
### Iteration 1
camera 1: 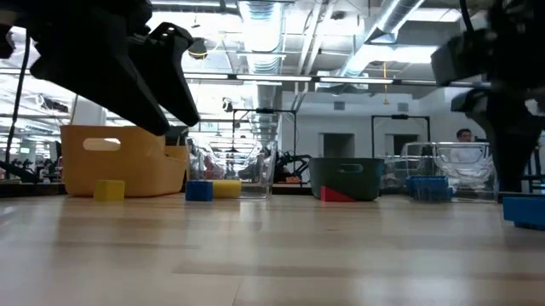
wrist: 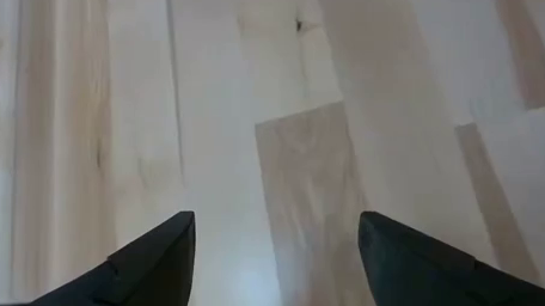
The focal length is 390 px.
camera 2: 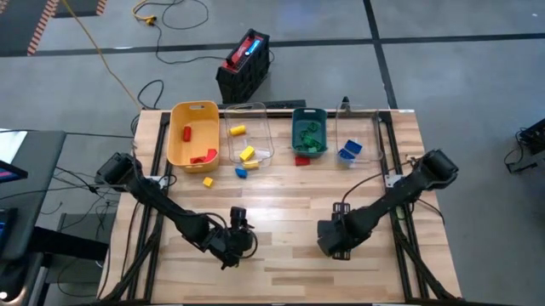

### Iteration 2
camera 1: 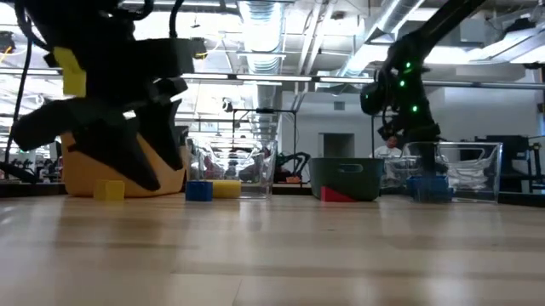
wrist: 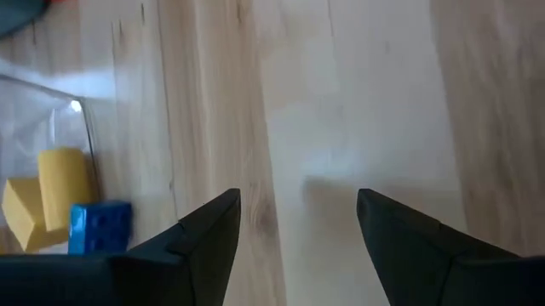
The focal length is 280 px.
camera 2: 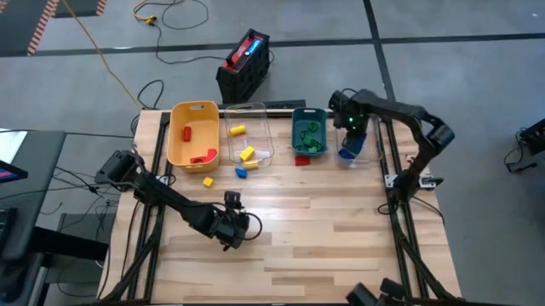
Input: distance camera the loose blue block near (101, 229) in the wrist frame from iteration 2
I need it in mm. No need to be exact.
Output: 187 millimetres
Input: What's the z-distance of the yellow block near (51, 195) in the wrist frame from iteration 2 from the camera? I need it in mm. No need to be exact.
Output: 205 millimetres
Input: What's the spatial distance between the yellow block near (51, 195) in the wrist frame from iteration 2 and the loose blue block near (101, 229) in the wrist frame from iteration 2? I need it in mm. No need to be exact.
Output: 56 millimetres
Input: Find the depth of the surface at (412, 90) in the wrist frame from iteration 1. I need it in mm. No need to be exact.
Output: 185 millimetres
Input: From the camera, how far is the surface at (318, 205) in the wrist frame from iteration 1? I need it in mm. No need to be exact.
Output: 182 millimetres
